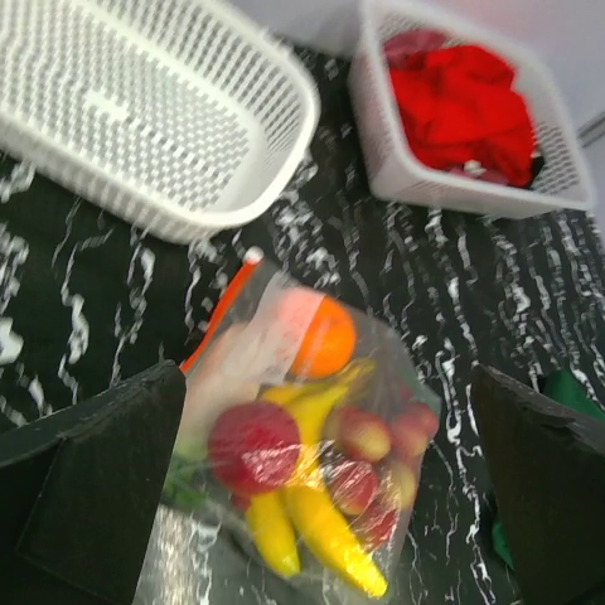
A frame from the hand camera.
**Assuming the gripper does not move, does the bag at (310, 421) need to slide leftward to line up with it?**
no

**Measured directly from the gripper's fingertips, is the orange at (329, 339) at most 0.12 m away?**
no

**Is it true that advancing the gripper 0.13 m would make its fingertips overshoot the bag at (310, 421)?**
yes

